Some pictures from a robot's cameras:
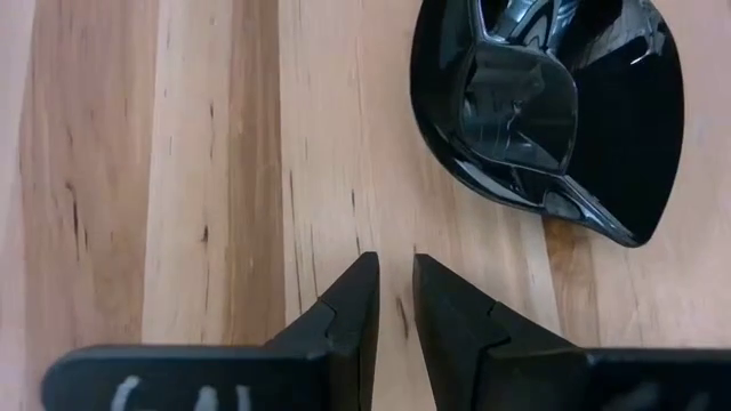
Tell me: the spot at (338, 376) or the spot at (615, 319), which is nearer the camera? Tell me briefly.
The spot at (338, 376), I think.
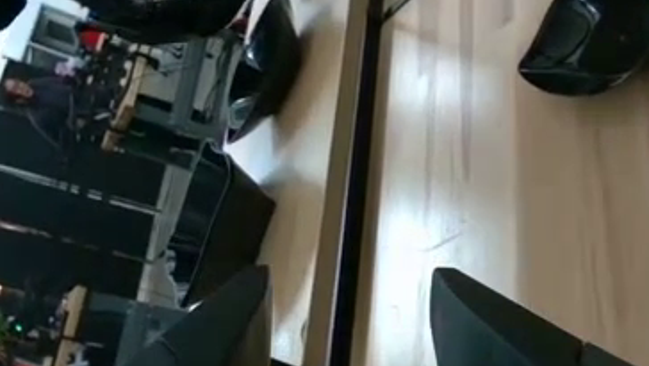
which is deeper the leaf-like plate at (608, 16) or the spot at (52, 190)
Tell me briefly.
Farther: the spot at (52, 190)
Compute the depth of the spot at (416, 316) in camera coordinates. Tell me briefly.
Approximately 0.435 meters.
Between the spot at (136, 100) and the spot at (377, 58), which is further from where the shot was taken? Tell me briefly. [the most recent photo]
The spot at (136, 100), by depth.
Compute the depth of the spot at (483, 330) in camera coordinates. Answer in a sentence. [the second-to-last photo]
That's 0.064 meters.
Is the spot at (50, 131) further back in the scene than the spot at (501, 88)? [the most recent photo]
yes
